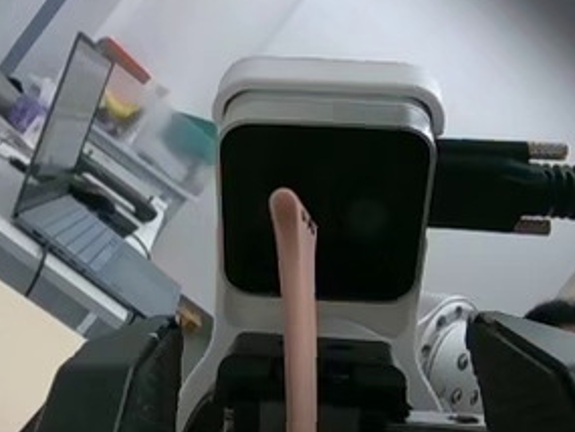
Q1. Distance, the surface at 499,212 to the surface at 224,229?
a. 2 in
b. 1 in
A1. a.

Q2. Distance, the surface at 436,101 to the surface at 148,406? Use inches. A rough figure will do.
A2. 4 in

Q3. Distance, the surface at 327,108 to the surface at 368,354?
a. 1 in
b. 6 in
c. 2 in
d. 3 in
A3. c.

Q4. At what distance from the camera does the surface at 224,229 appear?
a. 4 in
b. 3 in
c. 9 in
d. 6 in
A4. d.

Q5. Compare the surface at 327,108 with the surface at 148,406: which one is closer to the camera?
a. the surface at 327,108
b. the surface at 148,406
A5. b.

